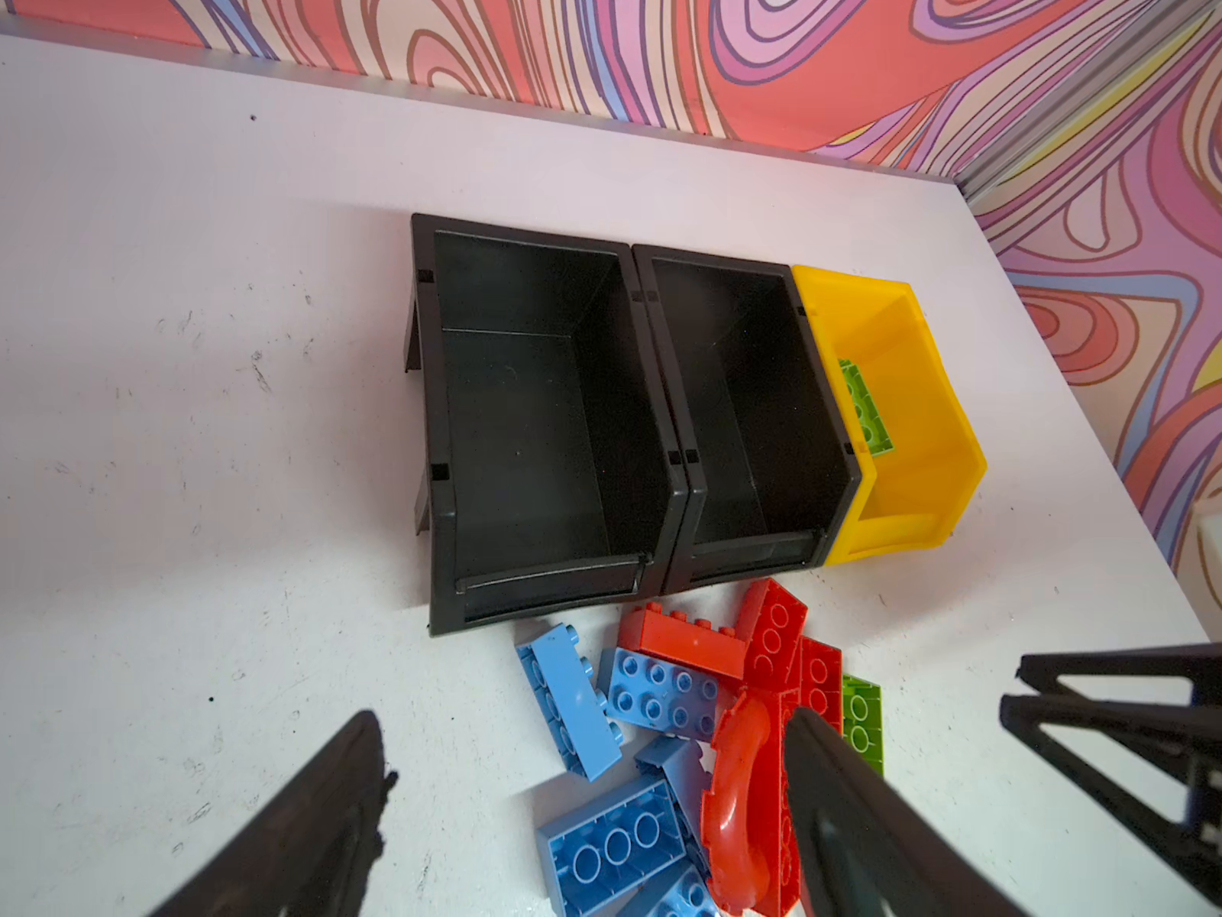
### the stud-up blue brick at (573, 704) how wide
3.0 centimeters.

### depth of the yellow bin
38.8 centimeters.

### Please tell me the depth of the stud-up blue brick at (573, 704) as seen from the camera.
25.0 centimeters.

